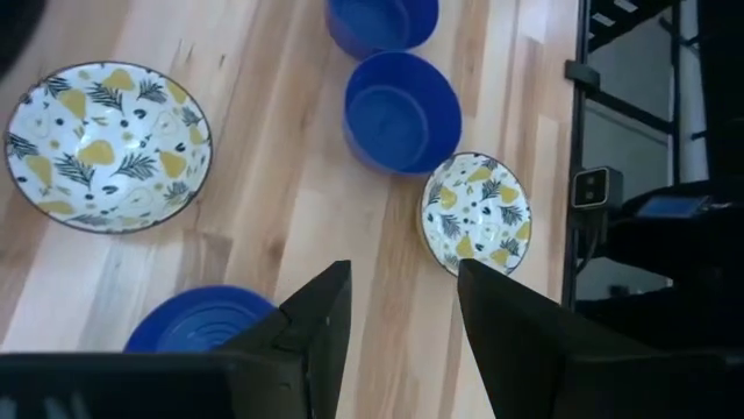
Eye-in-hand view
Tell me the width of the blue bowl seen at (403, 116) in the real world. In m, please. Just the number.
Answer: 0.115
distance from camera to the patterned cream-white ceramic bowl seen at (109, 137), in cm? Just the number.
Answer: 29.4
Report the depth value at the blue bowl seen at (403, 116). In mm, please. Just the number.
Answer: 401
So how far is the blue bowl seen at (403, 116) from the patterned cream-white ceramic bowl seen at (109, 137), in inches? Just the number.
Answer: 10.5
